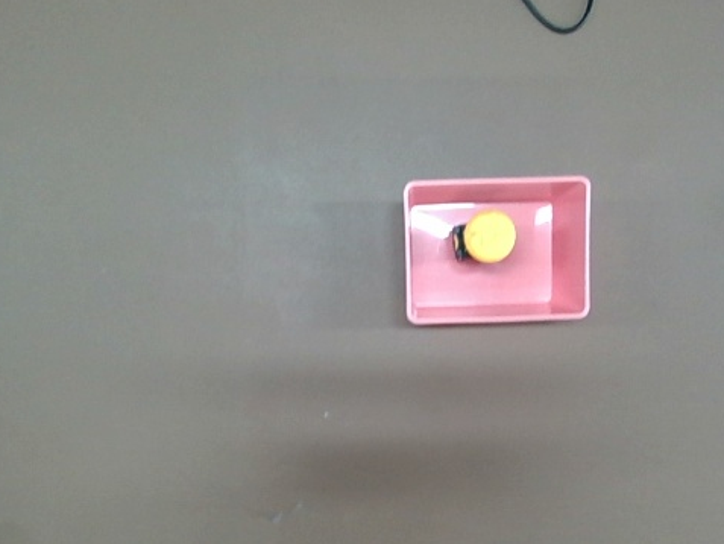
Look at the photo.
**Should the yellow cap at (487, 234) be slid right or left to be centred horizontally, assuming the camera doesn't move?**
left

**Looking at the gripper camera image, is the yellow cap at (487, 234) wider than 19 mm? Answer yes or no.**
Yes.

**If we moved the pink tray at (539, 284) instead of the camera, which way sideways would it need to go to be horizontally centred in the photo?**
left

